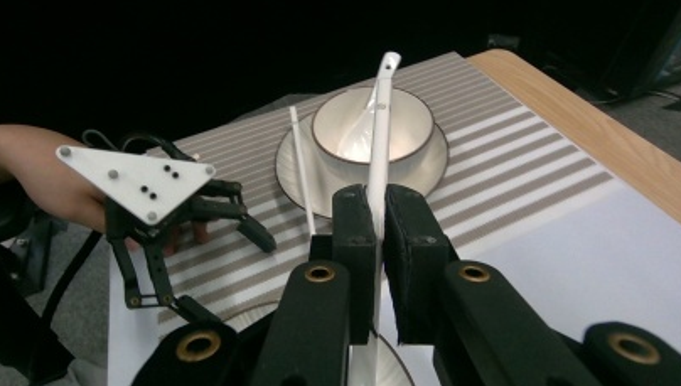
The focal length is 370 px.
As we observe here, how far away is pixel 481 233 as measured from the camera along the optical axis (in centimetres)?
33.9

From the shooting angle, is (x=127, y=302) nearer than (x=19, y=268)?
Yes

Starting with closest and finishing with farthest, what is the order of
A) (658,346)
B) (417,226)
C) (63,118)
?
(658,346), (417,226), (63,118)

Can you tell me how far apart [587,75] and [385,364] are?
1498 mm

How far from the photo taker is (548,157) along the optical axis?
0.388 meters

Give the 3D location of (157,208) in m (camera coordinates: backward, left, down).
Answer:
(-0.247, 0.123, 0.010)

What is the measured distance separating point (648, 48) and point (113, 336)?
1.523m

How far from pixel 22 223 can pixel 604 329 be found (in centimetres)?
42.6

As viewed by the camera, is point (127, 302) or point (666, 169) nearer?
point (127, 302)

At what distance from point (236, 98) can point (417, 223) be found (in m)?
1.286

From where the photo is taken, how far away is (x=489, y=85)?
0.477m

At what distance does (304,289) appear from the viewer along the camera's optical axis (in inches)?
2.61

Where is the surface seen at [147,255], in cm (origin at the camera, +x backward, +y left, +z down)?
(-28.9, 15.2, 4.9)

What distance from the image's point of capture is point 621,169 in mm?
390

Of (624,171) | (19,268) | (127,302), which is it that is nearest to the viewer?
(127,302)

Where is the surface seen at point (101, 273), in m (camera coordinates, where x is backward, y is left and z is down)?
(-1.185, 0.770, 0.262)

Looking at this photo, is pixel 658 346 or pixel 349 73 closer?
pixel 658 346

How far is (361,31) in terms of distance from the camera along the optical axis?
121.7cm

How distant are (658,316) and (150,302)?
1.317ft

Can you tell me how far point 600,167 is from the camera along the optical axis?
1.217ft

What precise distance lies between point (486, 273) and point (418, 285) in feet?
0.044

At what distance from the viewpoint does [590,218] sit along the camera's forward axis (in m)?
0.335

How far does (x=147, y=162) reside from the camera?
0.248 m
